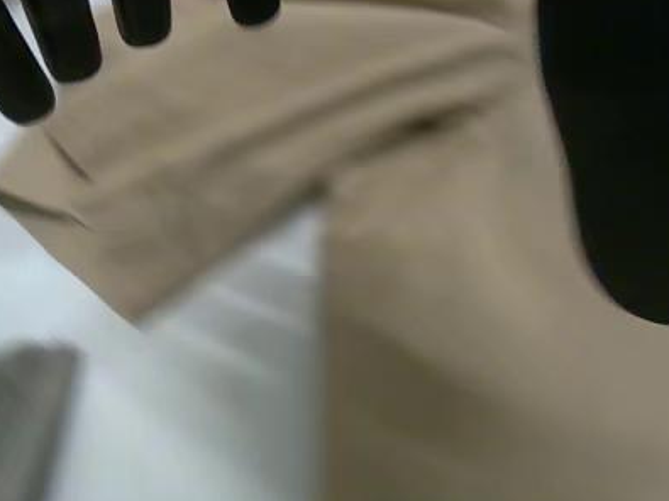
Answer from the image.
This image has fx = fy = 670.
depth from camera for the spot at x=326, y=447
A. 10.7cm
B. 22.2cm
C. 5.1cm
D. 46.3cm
B
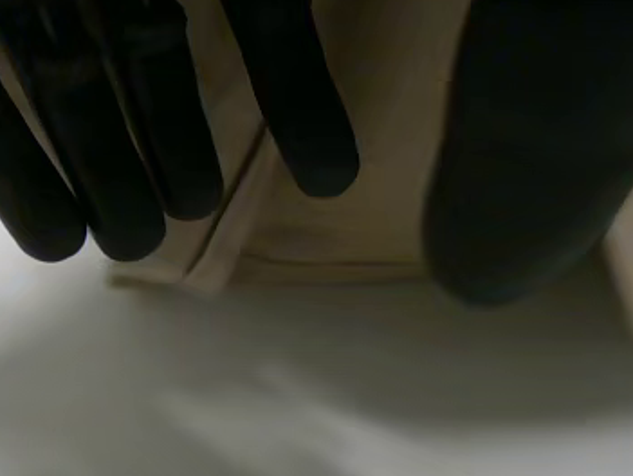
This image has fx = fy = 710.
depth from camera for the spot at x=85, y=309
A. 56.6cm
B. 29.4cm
B
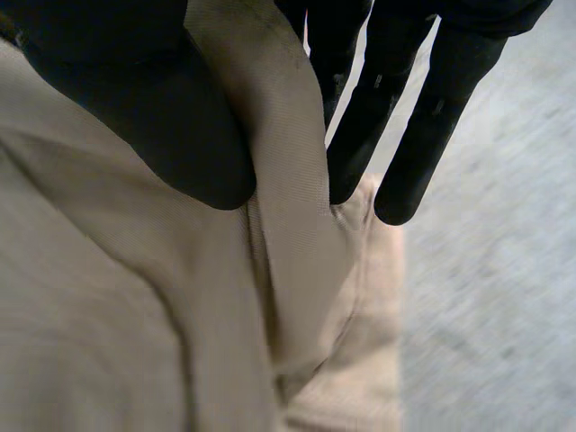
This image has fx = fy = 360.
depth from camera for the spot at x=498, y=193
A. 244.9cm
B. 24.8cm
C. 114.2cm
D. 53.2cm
D
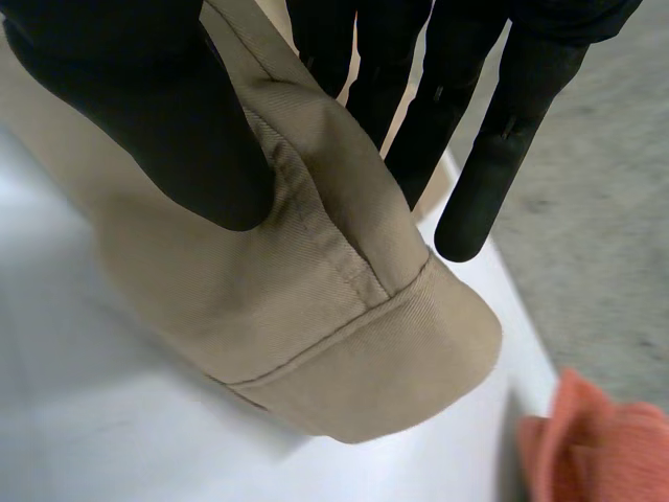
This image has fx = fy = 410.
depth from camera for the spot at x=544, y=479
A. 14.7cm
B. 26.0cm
B
